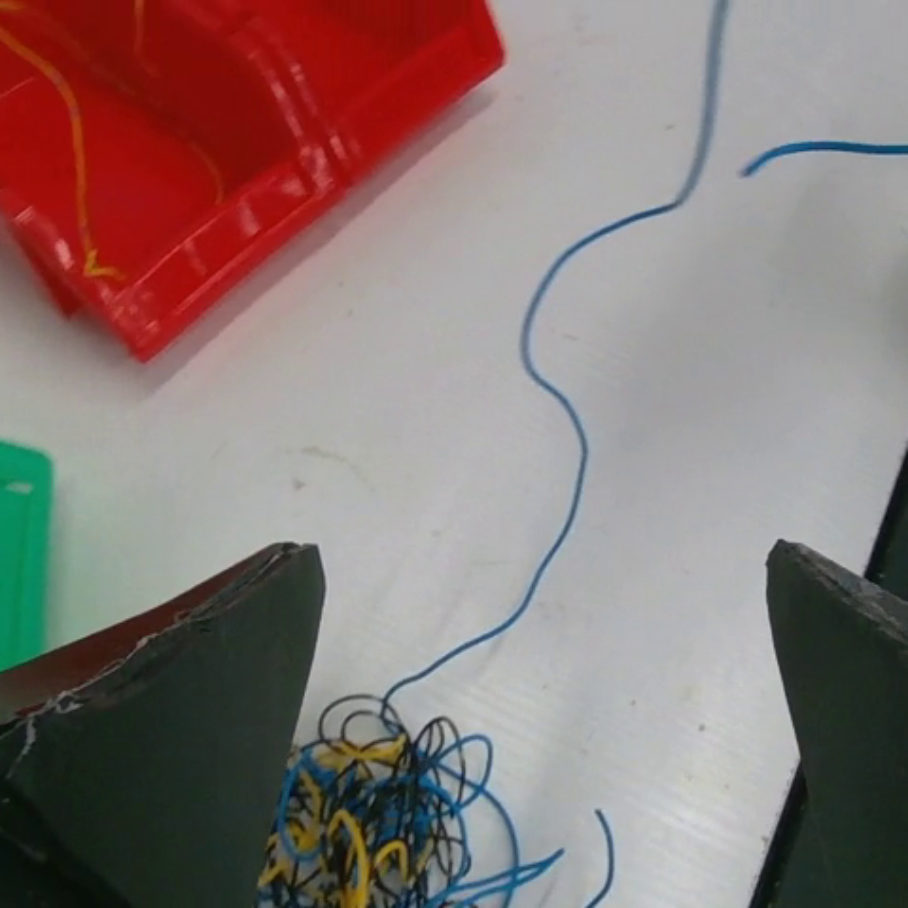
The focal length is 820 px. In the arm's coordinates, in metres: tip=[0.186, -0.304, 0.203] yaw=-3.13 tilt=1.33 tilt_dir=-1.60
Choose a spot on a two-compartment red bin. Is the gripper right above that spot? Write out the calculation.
Two-compartment red bin: at (146, 131)
Spot straight below the gripper: (466, 719)
Error right in the image ≈ -0.168 m
Error up in the image ≈ 0.266 m
Image right, in the arm's axes = (cos(yaw), sin(yaw)) = (cos(-3.13), sin(-3.13)) = (-1.000, -0.012)
Image up, in the arm's axes = (-sin(yaw), cos(yaw)) = (0.012, -1.000)
Move = error right * image right + error up * image up = -0.168 * (-1.000, -0.012) + 0.266 * (0.012, -1.000) = (0.171, -0.264) m
New position = tip + move = (0.186, -0.304) + (0.171, -0.264) = (0.357, -0.568) m
Length of the move = sqrt(0.171^2 + (-0.264)^2) = 0.315 m
Lined up (within 0.02 m)? 0.315 >= 0.02, so no
